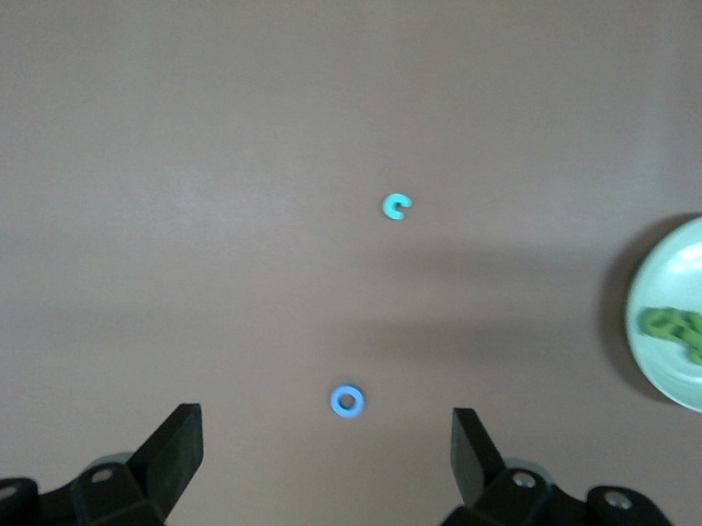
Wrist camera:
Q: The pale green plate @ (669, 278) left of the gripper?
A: No
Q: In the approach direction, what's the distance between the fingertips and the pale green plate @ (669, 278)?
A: About 25.9cm
